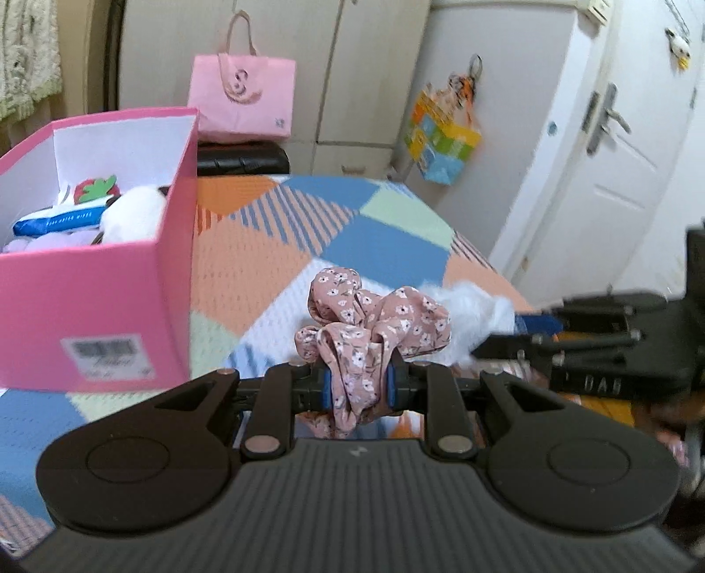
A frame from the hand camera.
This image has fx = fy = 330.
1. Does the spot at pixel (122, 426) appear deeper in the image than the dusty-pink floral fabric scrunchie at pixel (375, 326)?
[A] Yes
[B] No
B
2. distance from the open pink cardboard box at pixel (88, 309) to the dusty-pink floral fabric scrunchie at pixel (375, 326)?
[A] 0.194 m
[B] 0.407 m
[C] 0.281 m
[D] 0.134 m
D
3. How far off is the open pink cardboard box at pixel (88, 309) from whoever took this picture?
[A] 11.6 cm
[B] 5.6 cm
A
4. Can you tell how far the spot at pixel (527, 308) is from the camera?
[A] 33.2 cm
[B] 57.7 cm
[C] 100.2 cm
A
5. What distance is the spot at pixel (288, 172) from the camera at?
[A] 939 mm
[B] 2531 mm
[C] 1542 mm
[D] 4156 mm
A
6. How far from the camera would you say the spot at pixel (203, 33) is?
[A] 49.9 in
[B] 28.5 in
B
